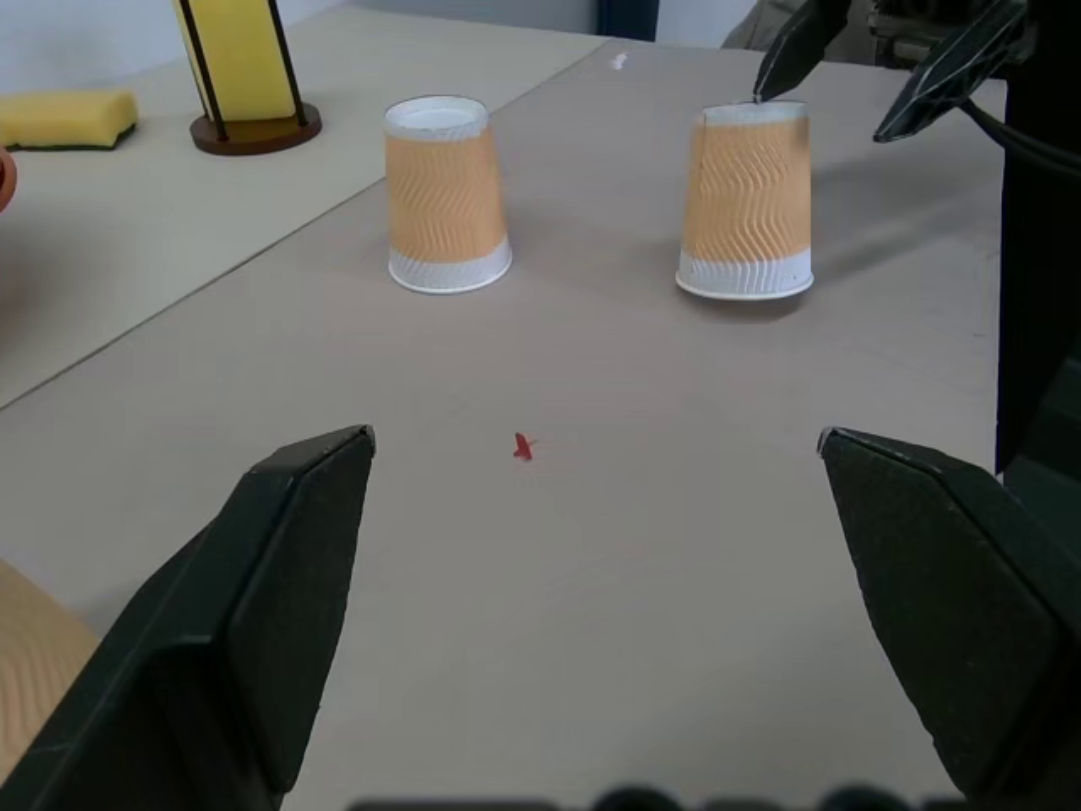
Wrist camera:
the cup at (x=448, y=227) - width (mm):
57
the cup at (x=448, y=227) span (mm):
101
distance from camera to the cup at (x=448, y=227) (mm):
339
